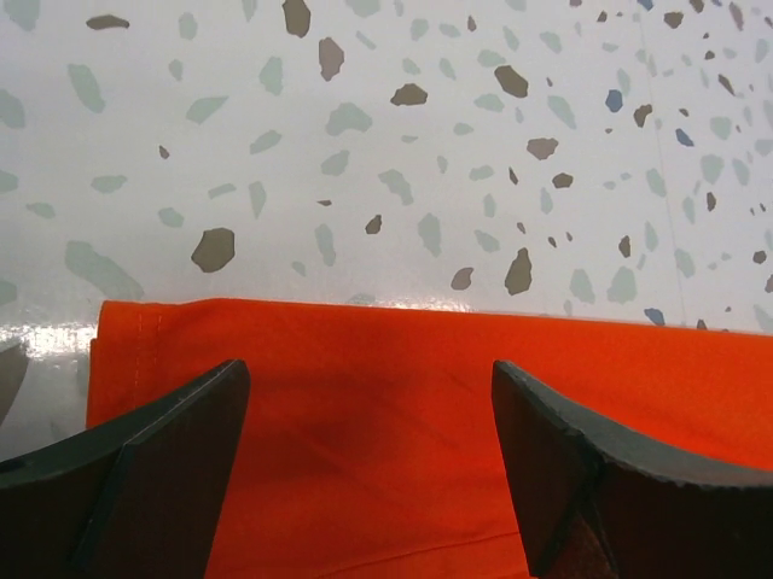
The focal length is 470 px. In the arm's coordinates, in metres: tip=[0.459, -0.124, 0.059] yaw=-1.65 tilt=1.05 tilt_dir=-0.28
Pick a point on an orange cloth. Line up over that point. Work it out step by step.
Orange cloth: at (368, 471)
Where the gripper would land: (336, 371)
Offset right in the picture ≈ 0.014 m
Offset up in the picture ≈ -0.040 m
Picture right, in the arm's axes = (cos(yaw), sin(yaw)) = (cos(-1.65), sin(-1.65)) = (-0.079, -0.997)
Picture up, in the arm's axes = (-sin(yaw), cos(yaw)) = (0.997, -0.079)
Move = offset right * picture right + offset up * picture up = 0.014 * (-0.079, -0.997) + (-0.040) * (0.997, -0.079) = (-0.041, -0.011) m
Target = tip + move = (0.459, -0.124) + (-0.041, -0.011) = (0.418, -0.135) m
Length of the move = sqrt((-0.041)^2 + (-0.011)^2) = 0.042 m
Lined up to begin with (within 0.02 m)? 0.042 >= 0.02, so no
